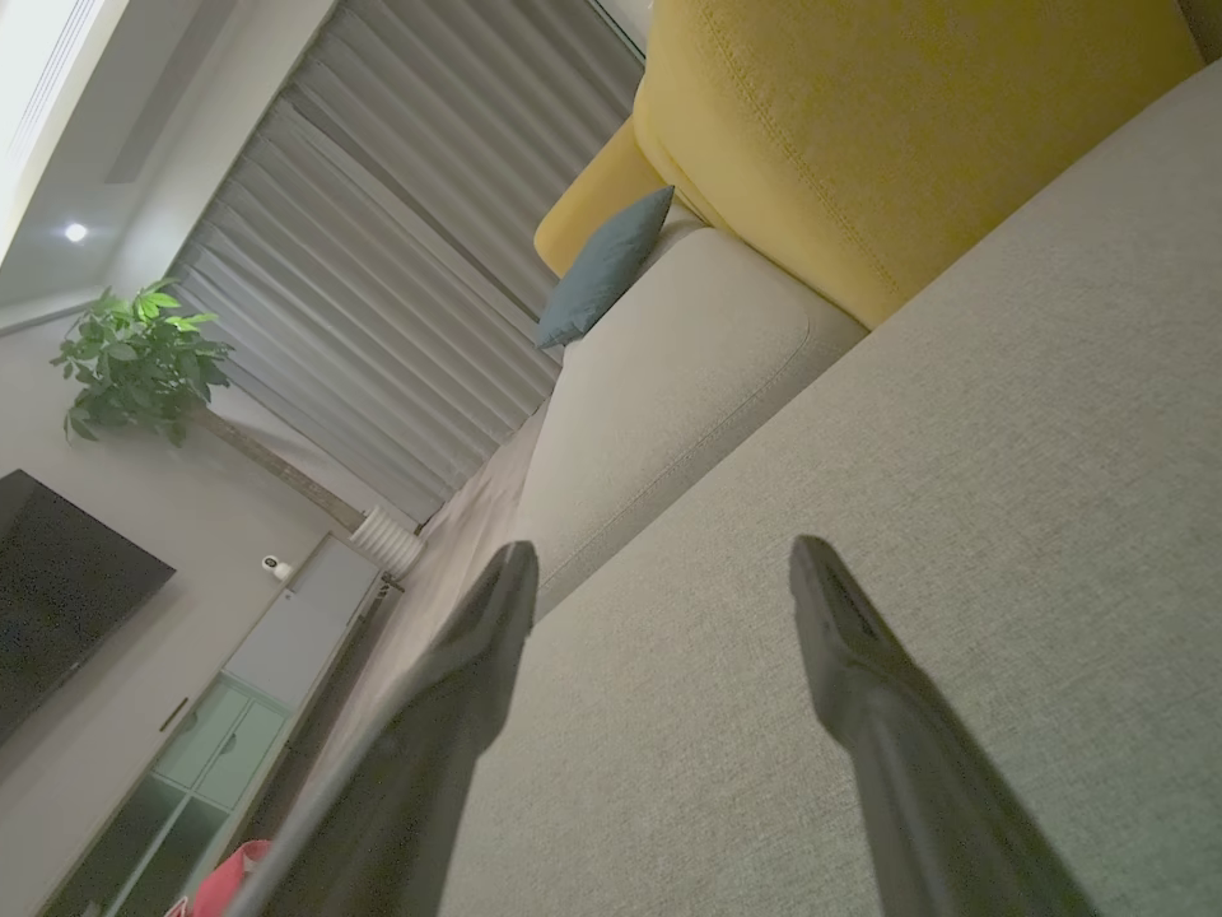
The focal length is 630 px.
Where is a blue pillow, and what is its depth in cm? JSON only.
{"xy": [600, 275], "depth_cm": 167.8}
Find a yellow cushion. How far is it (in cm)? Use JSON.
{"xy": [854, 125], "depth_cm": 46.9}
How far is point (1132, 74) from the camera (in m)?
0.452
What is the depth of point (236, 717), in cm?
225.5
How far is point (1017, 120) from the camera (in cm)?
46.3
